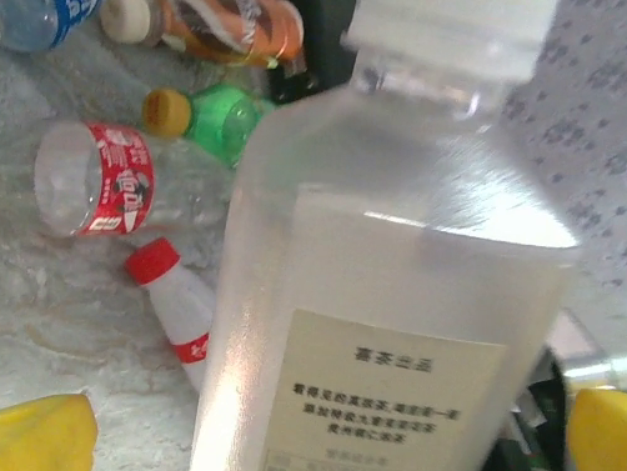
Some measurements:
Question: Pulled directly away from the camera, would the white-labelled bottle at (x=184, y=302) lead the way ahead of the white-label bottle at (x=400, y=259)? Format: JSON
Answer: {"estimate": "yes"}

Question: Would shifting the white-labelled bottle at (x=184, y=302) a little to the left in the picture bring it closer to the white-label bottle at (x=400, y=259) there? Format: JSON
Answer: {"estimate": "no"}

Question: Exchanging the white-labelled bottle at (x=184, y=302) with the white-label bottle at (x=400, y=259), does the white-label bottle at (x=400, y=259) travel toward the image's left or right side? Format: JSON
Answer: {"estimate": "left"}

